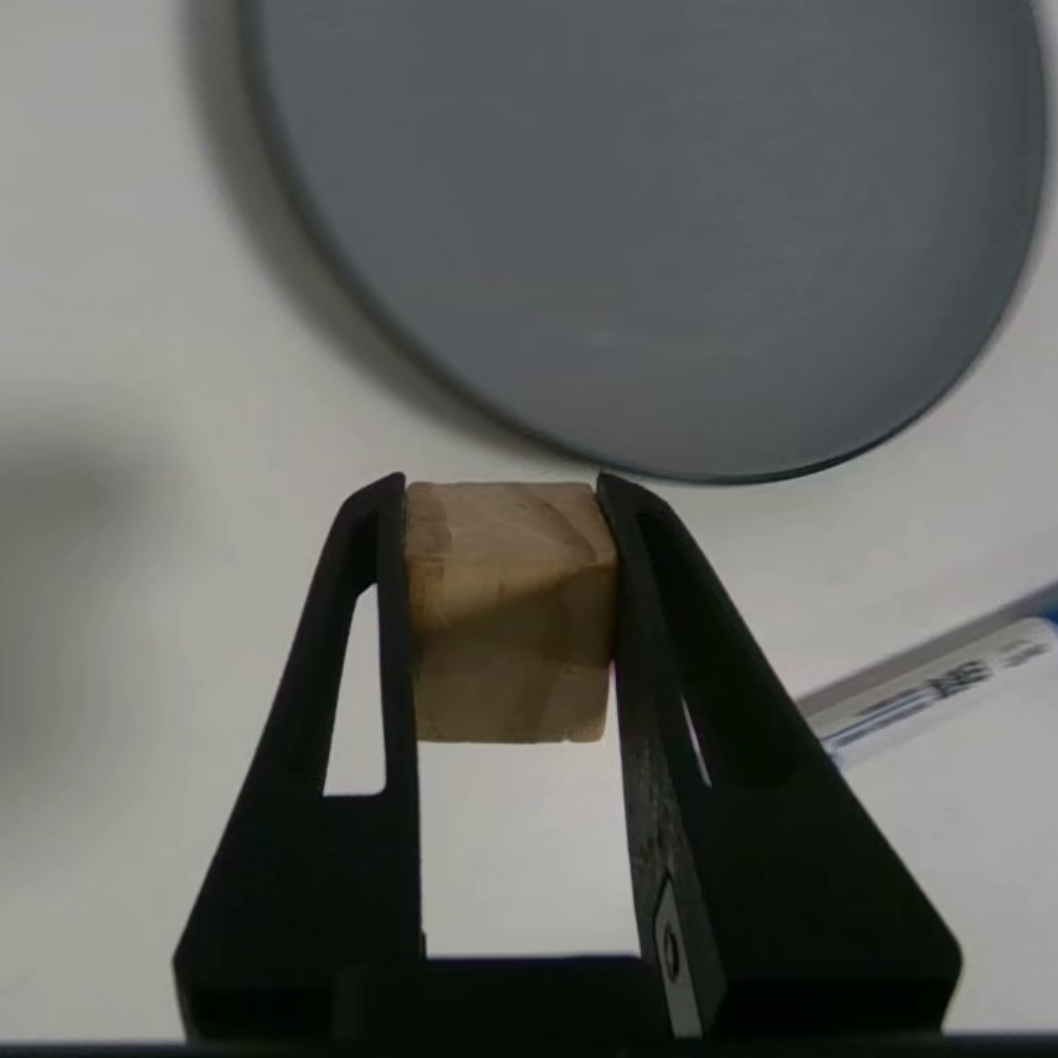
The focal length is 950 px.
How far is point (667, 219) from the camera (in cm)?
25.7
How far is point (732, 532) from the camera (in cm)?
25.9
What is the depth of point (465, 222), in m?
0.24
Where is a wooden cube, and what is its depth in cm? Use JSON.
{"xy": [485, 637], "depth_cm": 11.1}
